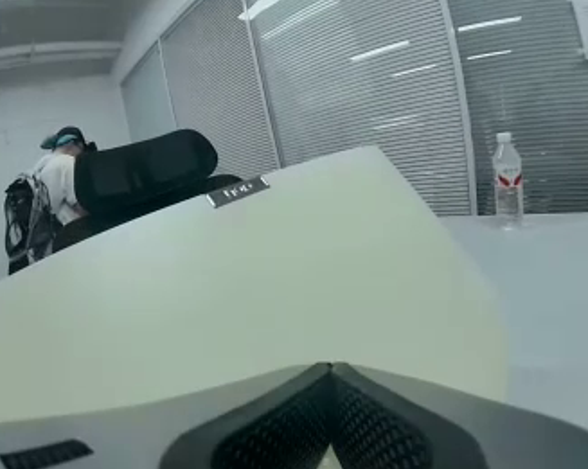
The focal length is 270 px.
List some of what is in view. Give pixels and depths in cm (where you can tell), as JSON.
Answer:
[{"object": "cover", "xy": [243, 304]}, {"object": "bottle", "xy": [509, 176], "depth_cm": 44.8}]

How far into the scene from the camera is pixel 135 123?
7.590ft

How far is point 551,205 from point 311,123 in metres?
1.105

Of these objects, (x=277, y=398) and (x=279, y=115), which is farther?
(x=279, y=115)

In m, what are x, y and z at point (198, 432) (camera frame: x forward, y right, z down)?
(0.064, -0.028, 0.054)

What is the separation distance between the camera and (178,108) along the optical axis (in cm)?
185.4

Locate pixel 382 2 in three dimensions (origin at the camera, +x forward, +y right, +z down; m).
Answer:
(0.877, 0.325, -0.952)

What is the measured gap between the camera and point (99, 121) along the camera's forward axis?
229.0 centimetres

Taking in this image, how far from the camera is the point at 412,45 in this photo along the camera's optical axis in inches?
34.63

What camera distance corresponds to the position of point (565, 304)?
0.240 m

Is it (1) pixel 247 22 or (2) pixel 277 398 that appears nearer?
(2) pixel 277 398

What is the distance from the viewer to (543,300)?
264 millimetres

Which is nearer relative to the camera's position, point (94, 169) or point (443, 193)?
point (94, 169)

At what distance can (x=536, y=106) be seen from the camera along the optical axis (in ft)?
2.238

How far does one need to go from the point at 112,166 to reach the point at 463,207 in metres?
1.169

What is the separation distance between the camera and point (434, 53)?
2.764ft

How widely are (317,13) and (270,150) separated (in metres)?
0.727

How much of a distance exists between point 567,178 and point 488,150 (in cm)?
32.1
